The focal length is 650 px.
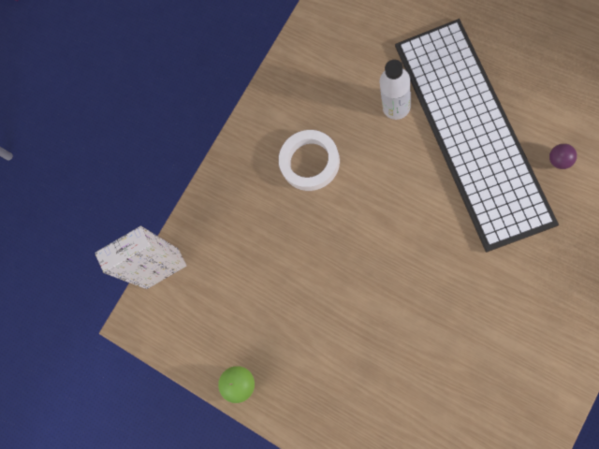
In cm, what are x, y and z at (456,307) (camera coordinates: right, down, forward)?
(26.8, 14.2, 110.9)

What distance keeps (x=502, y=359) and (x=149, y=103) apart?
1635 millimetres

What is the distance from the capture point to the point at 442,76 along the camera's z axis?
120.0 cm

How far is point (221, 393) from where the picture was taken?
1.10 m

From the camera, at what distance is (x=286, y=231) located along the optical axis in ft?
3.92

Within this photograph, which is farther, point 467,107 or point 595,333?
point 467,107

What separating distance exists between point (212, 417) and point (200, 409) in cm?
4.7

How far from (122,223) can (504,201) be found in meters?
1.44

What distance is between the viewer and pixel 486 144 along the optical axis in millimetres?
1157

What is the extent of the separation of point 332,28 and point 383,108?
0.683ft

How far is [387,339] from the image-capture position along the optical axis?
1.12 metres

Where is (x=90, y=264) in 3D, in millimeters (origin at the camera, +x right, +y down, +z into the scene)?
(-703, 134, 2183)

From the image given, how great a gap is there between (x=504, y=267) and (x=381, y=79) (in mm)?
385

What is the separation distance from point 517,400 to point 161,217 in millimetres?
1425

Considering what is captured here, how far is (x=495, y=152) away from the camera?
115.0 cm

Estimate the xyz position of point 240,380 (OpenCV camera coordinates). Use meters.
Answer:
(-0.099, 0.261, 1.087)

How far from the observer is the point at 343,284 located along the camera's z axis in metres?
1.15

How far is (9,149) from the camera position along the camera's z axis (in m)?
2.35

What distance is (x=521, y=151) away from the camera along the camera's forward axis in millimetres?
1143
